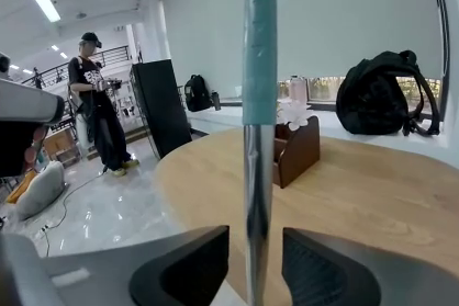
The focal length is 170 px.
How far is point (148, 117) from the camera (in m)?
1.511
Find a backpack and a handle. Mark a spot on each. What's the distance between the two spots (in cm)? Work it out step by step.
Backpack: at (381, 95), depth ≈ 53.5 cm
Handle: at (257, 145), depth ≈ 7.9 cm
Gap across the image ≈ 52.3 cm
Depth gap = 53.5 - 7.9 = 45.6 cm
Straight-line distance = √(gap across the image² + depth gap²) = √(52.3² + 45.6²) = 69.4 cm
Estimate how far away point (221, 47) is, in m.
1.574
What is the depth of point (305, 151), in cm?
36.5
